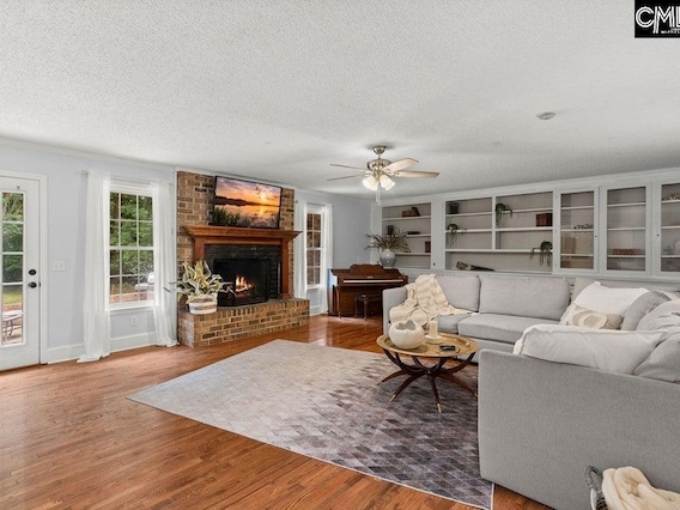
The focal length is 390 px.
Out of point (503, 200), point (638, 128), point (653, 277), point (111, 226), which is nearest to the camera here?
point (638, 128)

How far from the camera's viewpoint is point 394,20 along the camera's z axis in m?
1.89

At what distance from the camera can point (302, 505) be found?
185 centimetres

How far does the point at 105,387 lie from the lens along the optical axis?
337 cm

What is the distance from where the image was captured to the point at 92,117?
315cm

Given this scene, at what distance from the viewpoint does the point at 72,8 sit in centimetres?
173

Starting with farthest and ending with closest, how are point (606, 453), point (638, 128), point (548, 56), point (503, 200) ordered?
1. point (503, 200)
2. point (638, 128)
3. point (548, 56)
4. point (606, 453)

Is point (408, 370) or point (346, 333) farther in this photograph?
point (346, 333)

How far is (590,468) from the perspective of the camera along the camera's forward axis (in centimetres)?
168

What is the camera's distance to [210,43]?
2.05 metres

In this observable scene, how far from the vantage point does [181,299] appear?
520 cm

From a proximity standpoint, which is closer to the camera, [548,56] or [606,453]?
[606,453]

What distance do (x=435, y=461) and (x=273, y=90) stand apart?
2552 mm

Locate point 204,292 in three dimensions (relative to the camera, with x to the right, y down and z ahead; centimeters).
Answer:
(-178, 49, 504)

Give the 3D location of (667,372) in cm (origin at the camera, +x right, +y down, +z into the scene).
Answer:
(132, 48, 164)

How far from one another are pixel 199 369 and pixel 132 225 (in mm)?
2113

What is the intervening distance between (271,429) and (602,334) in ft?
6.60

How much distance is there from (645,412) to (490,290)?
3.27 meters

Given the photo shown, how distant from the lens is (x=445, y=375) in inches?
128

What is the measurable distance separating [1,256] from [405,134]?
4169 millimetres

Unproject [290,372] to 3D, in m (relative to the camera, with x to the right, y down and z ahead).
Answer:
(-0.49, 1.15, 3.79)

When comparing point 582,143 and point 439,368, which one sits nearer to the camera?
point 439,368

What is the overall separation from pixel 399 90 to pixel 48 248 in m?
3.93
